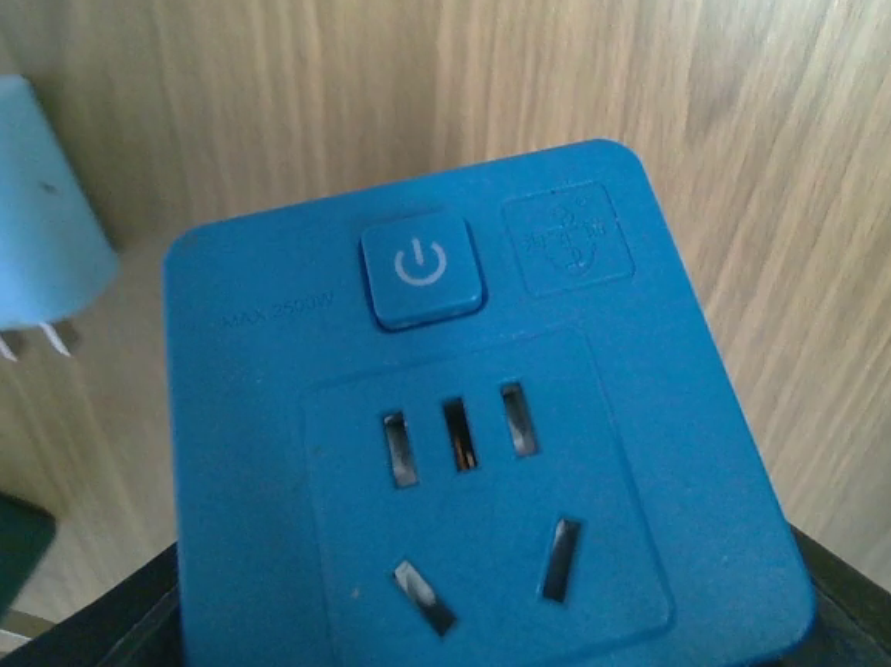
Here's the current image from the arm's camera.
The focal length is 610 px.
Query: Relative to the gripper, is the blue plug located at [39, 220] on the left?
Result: yes
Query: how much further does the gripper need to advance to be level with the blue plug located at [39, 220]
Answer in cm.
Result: 3.8 cm.
